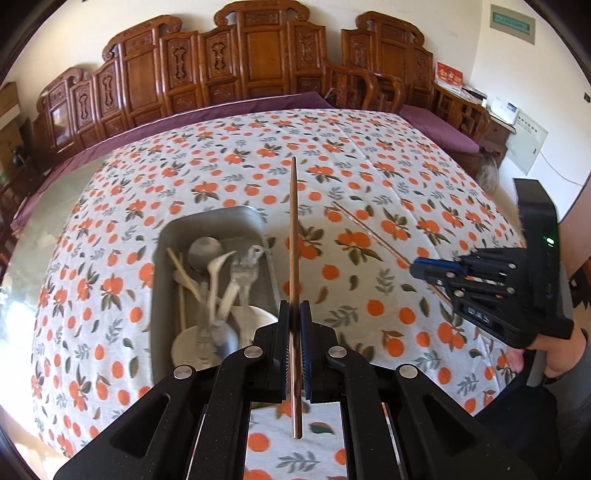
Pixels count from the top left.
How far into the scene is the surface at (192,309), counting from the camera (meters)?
about 0.233 meters
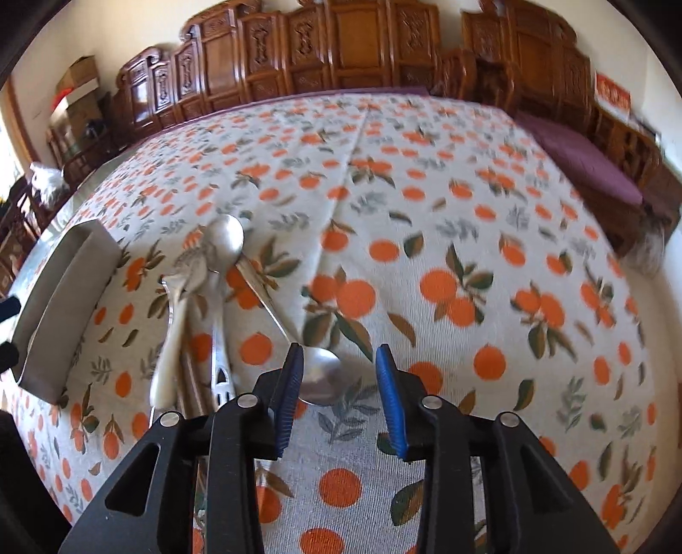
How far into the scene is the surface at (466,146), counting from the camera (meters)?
about 0.284 meters
